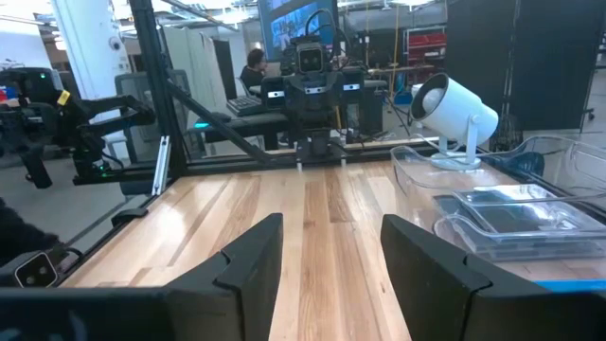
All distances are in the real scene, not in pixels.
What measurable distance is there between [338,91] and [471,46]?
3.75 m

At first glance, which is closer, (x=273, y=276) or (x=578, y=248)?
(x=273, y=276)

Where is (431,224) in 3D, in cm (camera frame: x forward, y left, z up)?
(46.4, -19.1, -7.7)

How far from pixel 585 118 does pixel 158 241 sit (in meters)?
4.65

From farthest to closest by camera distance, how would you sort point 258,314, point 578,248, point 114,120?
1. point 114,120
2. point 578,248
3. point 258,314

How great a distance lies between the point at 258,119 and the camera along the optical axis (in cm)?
114.6

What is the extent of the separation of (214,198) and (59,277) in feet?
0.93

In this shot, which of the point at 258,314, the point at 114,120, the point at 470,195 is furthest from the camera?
the point at 114,120

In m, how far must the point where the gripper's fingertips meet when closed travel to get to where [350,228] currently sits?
0.38

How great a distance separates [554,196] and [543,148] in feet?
0.60

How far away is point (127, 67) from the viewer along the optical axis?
143.99 inches

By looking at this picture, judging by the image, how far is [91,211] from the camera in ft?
9.81

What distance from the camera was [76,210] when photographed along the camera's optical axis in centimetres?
305.0

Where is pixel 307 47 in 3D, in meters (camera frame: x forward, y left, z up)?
(0.580, -0.006, 0.234)

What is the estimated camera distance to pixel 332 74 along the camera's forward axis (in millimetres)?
571

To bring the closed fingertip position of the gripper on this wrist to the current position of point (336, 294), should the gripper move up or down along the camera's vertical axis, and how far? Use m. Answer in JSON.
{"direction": "down", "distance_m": 0.117}

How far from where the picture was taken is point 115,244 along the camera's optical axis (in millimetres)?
495

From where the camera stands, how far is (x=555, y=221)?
1.282ft

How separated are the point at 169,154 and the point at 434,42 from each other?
4.15m

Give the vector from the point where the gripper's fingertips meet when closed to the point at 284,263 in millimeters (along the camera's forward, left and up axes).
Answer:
(299, 36, -101)

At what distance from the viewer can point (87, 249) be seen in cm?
48.5

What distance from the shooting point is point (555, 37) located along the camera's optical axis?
328.0 centimetres

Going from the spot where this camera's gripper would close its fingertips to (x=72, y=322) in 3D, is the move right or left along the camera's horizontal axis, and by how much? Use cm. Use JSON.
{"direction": "left", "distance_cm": 3.9}

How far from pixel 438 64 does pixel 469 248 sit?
13.957 ft

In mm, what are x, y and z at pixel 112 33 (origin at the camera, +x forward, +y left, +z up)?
(3510, 2196, 1592)

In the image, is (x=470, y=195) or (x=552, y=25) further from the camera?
(x=552, y=25)

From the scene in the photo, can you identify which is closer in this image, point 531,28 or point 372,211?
point 372,211
